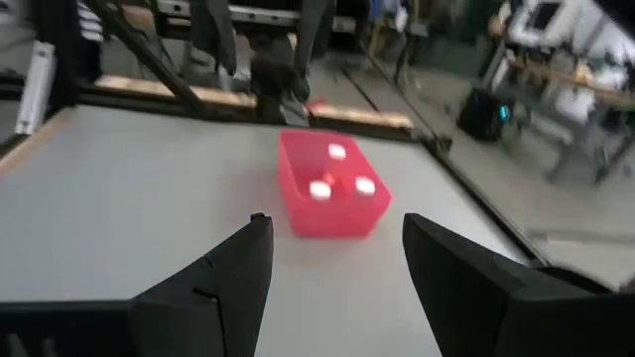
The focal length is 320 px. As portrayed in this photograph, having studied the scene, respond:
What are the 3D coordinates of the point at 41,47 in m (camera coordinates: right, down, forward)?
(-0.432, -0.205, 0.510)

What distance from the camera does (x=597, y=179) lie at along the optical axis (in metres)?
3.221

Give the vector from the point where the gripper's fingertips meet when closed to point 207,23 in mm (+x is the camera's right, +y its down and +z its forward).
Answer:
(-94, -137, 141)

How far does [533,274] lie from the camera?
0.225 ft

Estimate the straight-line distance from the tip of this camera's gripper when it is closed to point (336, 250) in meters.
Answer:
0.306

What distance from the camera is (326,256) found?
0.394 metres

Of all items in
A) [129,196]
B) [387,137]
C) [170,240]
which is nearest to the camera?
[170,240]

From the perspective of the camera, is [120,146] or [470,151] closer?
[120,146]

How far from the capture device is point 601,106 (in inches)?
109.22

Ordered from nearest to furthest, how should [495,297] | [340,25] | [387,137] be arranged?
1. [495,297]
2. [340,25]
3. [387,137]

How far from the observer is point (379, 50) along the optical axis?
4534mm

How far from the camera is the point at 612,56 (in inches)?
109.98

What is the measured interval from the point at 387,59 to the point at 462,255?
16.145ft

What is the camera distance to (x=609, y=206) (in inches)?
109.73

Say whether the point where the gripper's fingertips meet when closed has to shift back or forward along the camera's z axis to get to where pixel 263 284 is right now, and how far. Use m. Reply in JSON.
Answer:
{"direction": "back", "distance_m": 0.021}

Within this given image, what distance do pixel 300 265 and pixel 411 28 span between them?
4.715 m

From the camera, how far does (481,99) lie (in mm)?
3348

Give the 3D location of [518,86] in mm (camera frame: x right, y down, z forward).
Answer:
(2212, -986, 3535)

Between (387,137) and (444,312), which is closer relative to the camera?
(444,312)

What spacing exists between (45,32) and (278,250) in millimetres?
505

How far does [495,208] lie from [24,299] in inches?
24.43

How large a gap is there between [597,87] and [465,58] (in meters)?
1.910

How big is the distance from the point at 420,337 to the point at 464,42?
4.873 meters

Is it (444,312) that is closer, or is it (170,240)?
(444,312)

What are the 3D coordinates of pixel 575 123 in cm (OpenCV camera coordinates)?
(231.9, -47.7, 288.2)

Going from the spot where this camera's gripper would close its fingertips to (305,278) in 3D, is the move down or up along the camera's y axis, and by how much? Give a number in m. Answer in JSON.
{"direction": "down", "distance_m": 0.093}

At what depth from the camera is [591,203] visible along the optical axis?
2.752 meters
